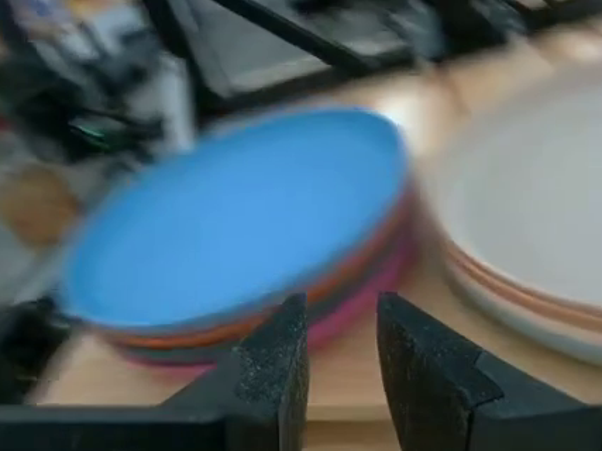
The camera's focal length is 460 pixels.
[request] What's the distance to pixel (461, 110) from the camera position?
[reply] 42.1cm.
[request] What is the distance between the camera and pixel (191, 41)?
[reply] 61.1cm.
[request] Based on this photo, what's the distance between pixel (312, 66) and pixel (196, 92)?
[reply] 16.2cm.
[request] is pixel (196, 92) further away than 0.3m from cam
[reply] Yes.
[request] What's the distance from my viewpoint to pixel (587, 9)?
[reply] 51.8cm.
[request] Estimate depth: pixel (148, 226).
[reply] 29.1cm.
